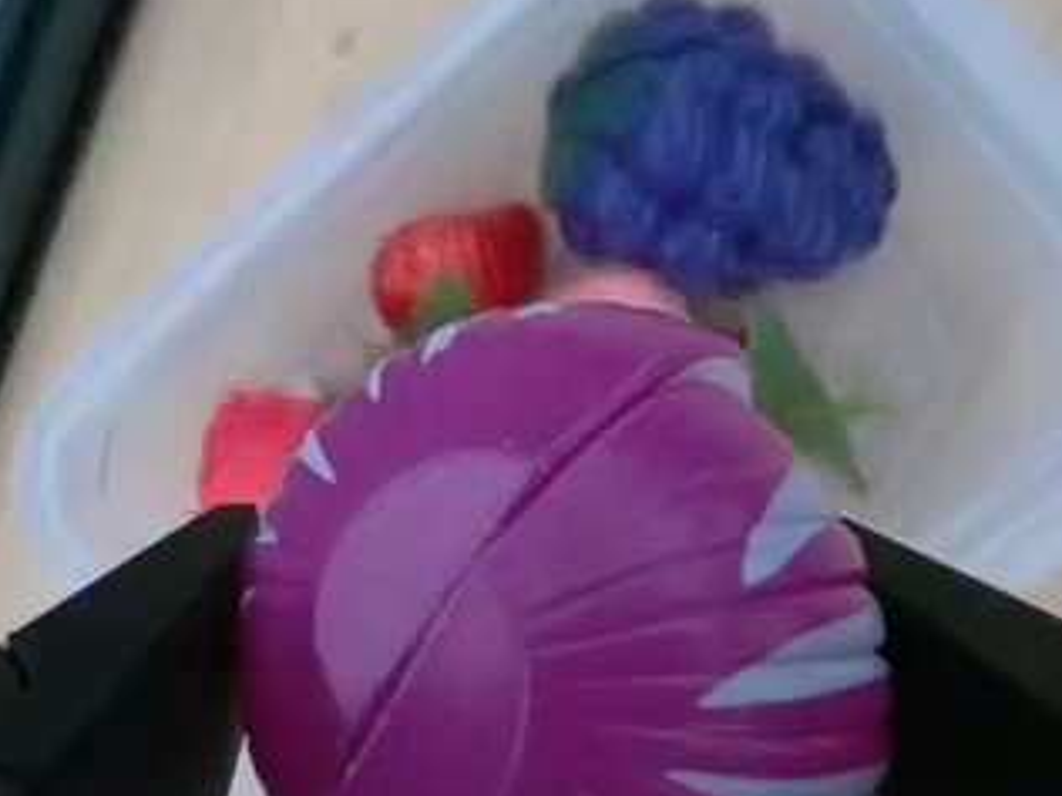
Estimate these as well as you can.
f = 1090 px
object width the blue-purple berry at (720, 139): 5.8 centimeters.
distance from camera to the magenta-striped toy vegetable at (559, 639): 7.5 centimeters.
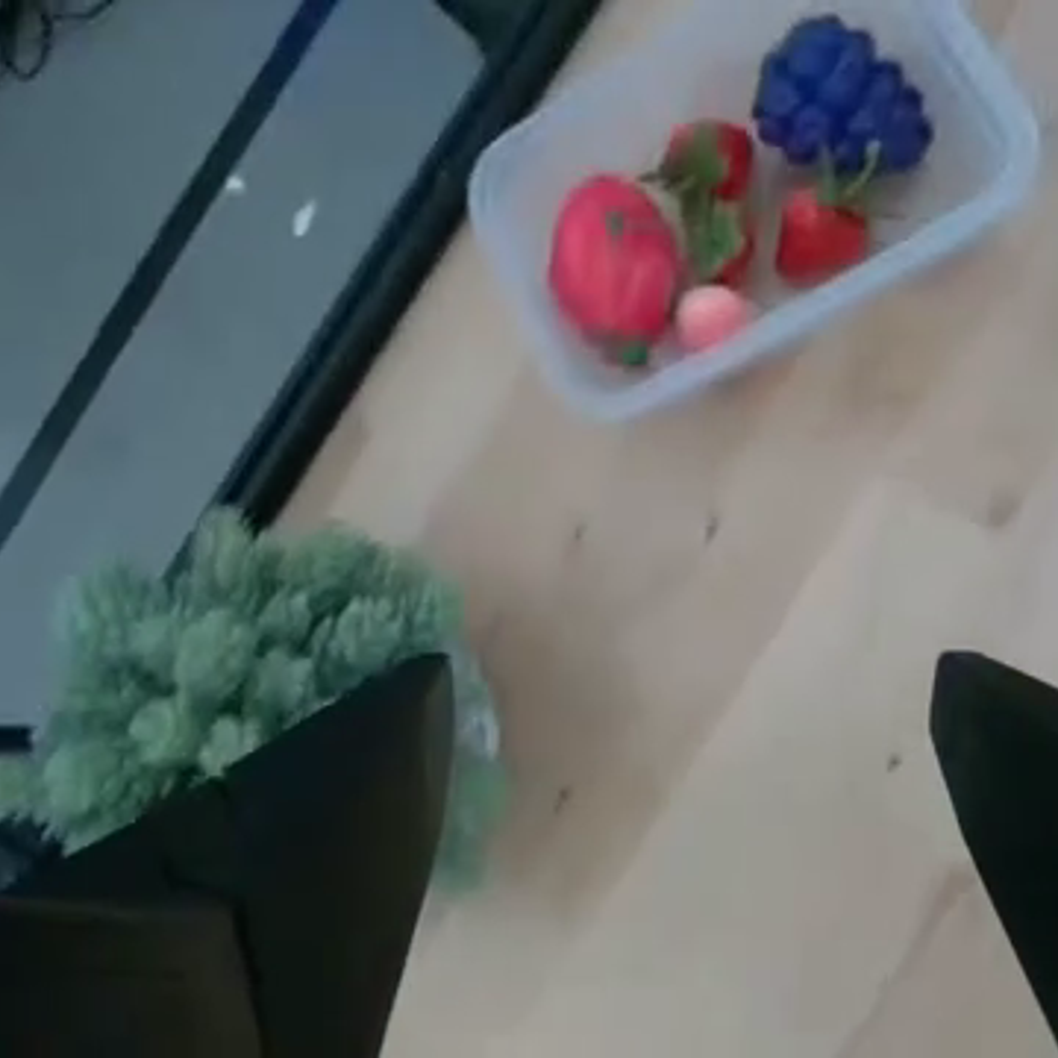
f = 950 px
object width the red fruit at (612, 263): 4.5 centimeters.
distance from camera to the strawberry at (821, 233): 32.5 centimeters.
